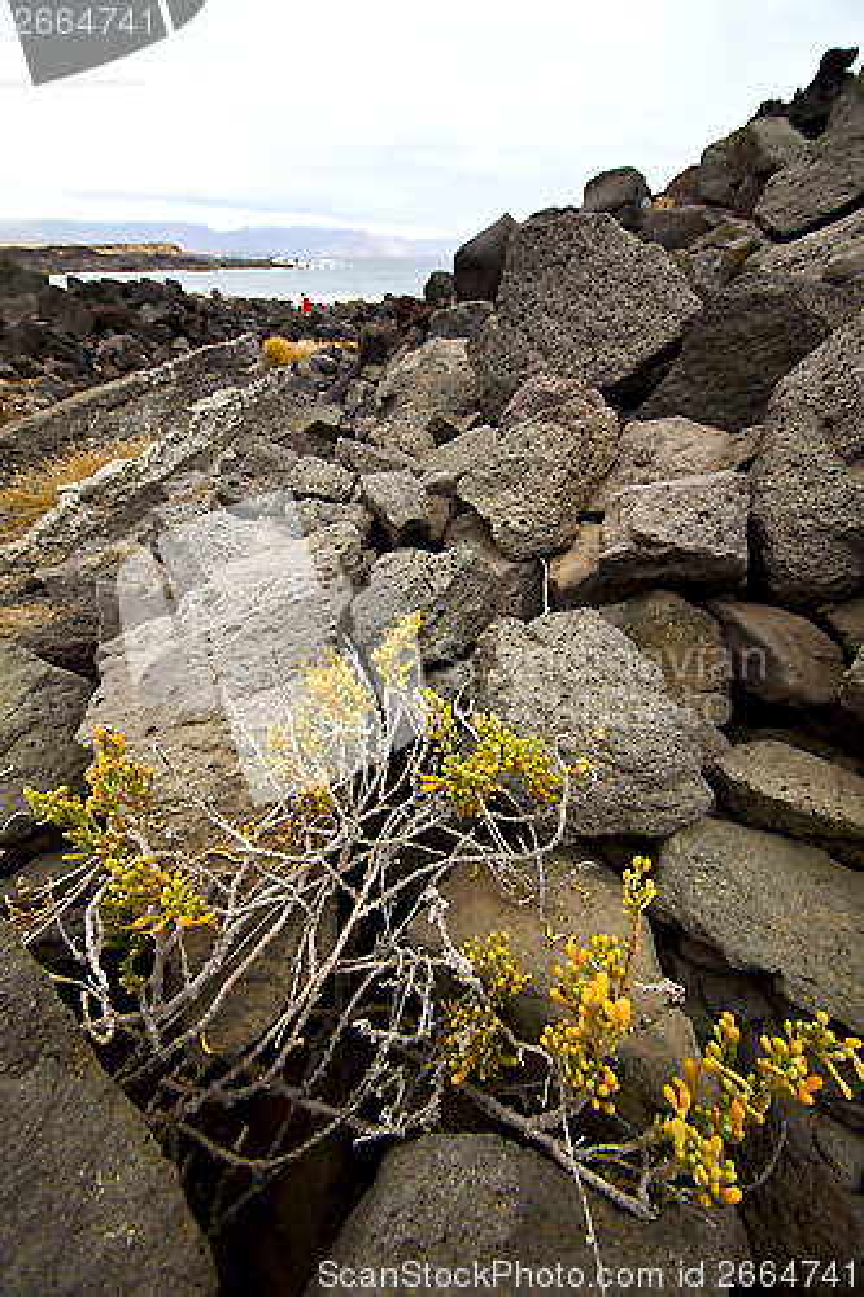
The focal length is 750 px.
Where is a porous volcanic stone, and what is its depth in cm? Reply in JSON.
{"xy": [598, 719], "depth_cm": 88.0}
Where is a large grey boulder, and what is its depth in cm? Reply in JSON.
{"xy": [219, 647], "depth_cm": 103.7}
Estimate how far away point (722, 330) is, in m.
1.198
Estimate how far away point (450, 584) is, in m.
1.083
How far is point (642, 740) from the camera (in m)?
0.861
